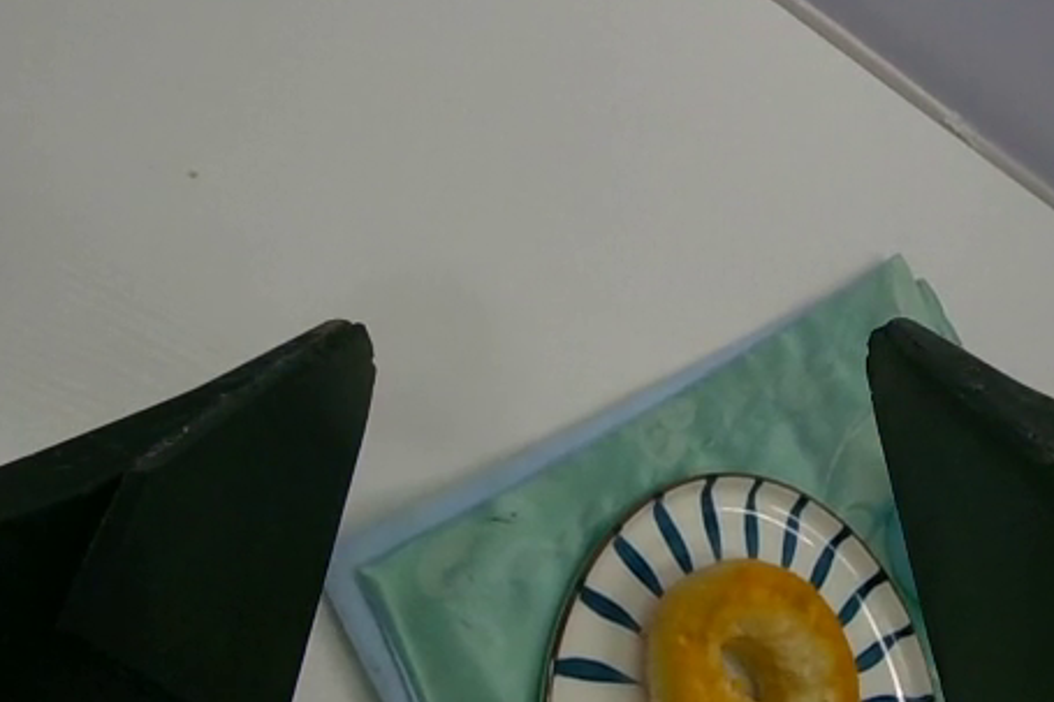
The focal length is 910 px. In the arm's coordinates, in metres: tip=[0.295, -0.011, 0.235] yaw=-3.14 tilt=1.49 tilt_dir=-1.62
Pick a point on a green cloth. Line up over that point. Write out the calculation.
Green cloth: at (466, 596)
Where the gripper would land: (284, 593)
Gap right in the image ≈ 0.062 m
Gap up in the image ≈ 0.004 m
Image right, in the arm's axes = (cos(yaw), sin(yaw)) = (cos(-3.14), sin(-3.14)) = (-1.000, -0.002)
Image up, in the arm's axes = (-sin(yaw), cos(yaw)) = (0.002, -1.000)
Move = gap right * image right + gap up * image up = 0.062 * (-1.000, -0.002) + 0.004 * (0.002, -1.000) = (-0.062, -0.004) m
New position = tip + move = (0.295, -0.011) + (-0.062, -0.004) = (0.233, -0.015) m
Distance to move = sqrt((-0.062)^2 + (-0.004)^2) = 0.062 m
Lined up already (within 0.02 m)? 0.062 >= 0.02, so no
